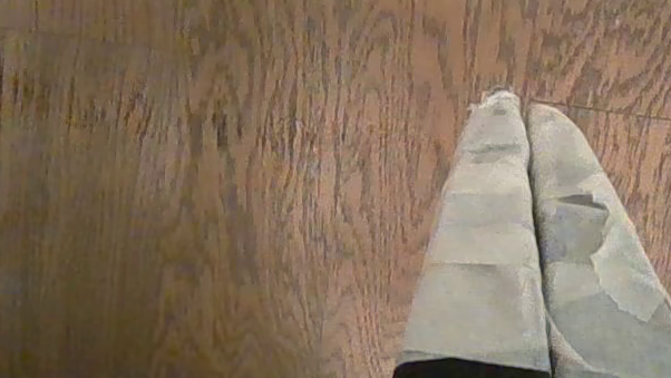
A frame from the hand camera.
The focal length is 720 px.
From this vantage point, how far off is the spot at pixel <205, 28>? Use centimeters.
About 53.1 centimeters.
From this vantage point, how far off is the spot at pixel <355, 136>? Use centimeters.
About 52.8 centimeters.
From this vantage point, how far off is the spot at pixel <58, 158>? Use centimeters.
About 56.4 centimeters.
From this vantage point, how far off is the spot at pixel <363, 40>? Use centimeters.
About 51.5 centimeters.
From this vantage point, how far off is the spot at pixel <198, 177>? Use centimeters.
About 55.0 centimeters.
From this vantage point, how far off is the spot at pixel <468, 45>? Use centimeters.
About 50.4 centimeters.
